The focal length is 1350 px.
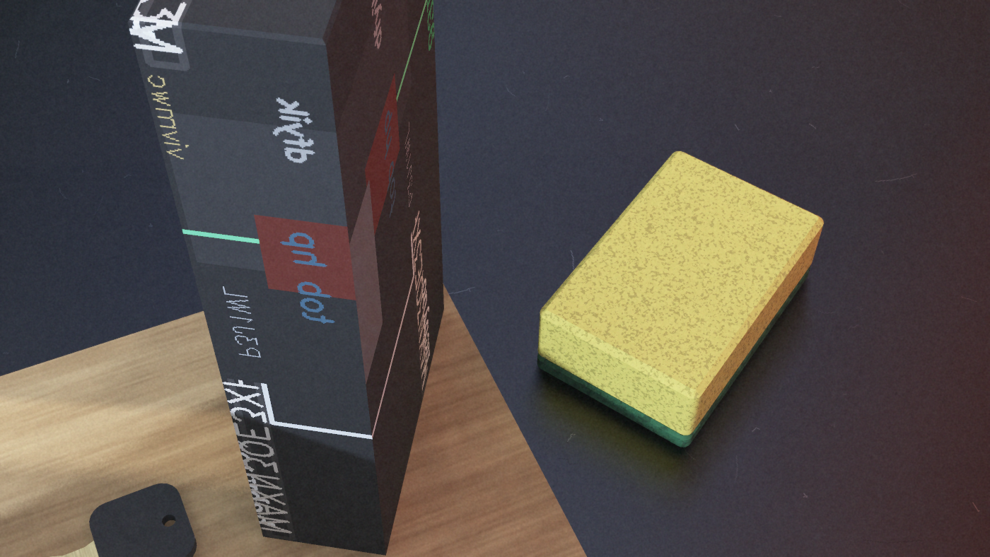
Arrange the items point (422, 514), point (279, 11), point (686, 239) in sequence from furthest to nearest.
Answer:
point (686, 239) > point (422, 514) > point (279, 11)

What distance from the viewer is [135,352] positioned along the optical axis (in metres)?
0.443

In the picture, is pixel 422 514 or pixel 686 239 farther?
pixel 686 239

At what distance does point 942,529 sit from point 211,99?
0.861 feet

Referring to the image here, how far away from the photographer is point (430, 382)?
43.6cm

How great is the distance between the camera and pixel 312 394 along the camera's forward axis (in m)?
0.335

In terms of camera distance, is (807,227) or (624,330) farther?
(807,227)

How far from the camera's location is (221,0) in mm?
249

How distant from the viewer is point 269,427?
350 mm

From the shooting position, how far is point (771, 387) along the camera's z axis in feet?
1.432

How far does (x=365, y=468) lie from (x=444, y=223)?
0.459 ft

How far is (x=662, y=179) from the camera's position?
1.484 ft

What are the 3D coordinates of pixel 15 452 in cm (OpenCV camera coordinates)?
(-14.8, 5.4, 41.8)

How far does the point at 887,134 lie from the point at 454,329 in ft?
0.611

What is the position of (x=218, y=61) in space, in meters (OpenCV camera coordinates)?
(-0.051, -0.040, 0.251)

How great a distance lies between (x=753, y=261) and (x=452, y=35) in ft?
0.577

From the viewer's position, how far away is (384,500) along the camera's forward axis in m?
0.380

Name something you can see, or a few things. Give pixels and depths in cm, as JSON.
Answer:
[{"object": "box", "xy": [308, 237], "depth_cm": 28.7}]
